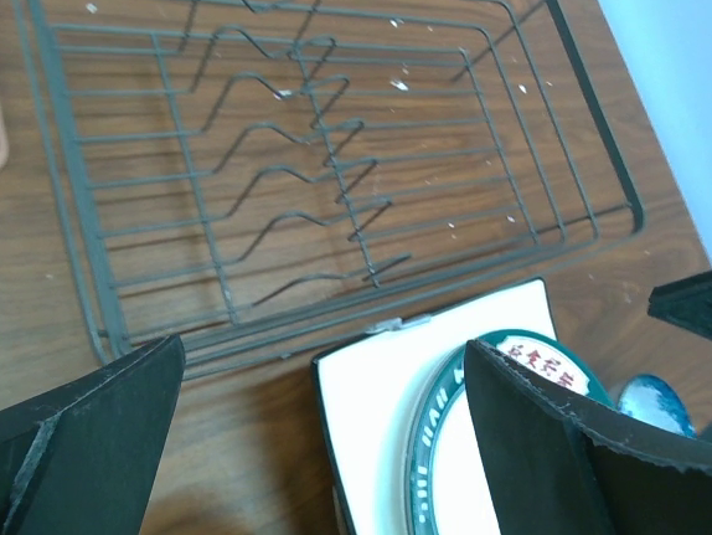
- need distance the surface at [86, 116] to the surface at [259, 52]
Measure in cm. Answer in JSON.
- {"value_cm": 14.7}
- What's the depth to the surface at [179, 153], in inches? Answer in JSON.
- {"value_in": 13.1}
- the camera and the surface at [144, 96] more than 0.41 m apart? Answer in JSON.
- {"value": false}
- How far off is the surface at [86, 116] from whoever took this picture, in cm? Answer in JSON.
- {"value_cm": 30.7}
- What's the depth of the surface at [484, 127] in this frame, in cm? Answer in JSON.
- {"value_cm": 50.5}
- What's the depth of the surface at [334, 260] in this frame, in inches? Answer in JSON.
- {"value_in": 14.6}
